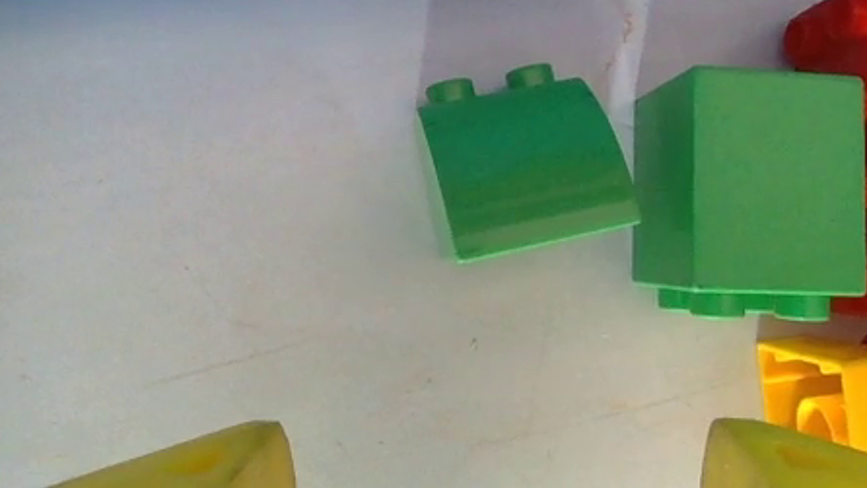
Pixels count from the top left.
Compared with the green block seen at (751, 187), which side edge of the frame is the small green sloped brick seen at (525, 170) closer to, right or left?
left
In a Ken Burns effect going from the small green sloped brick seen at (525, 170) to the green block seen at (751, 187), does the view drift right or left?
right
